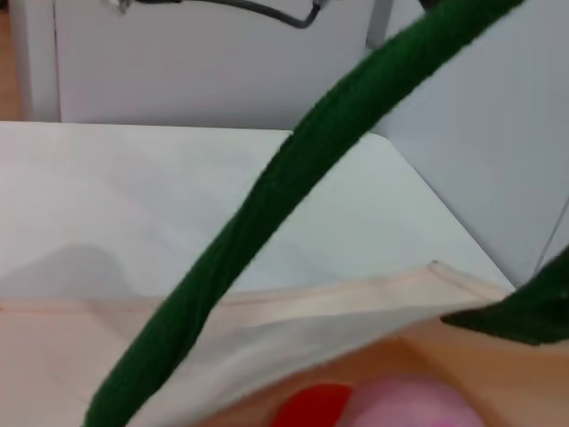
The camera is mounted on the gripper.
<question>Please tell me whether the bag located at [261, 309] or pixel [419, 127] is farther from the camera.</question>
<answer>I think pixel [419, 127].</answer>
